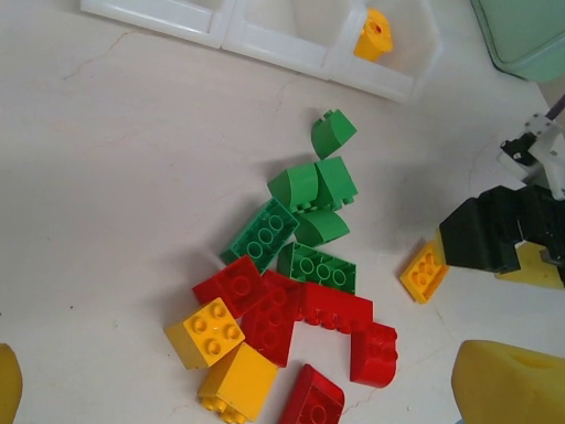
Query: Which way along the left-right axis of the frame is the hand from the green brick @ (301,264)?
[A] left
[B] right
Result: [A] left
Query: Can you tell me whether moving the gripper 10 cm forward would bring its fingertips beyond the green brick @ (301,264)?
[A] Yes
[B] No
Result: [B] No
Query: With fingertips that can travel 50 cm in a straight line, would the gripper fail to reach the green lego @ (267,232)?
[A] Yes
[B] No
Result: [B] No
